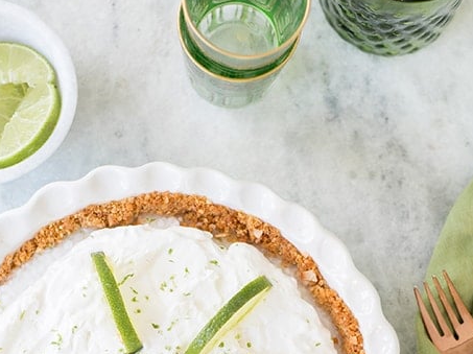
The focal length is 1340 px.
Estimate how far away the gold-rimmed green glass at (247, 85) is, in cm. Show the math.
Endpoints: (177, 21), (295, 51)
Actual size ~ 6.6 cm
Apparent size = sqrt((295 - 177)**2 + (51 - 21)**2) = 122 px
Depth = focal length * actual size / apparent size = 1340 * 6.6 / 122 = 72.5 cm
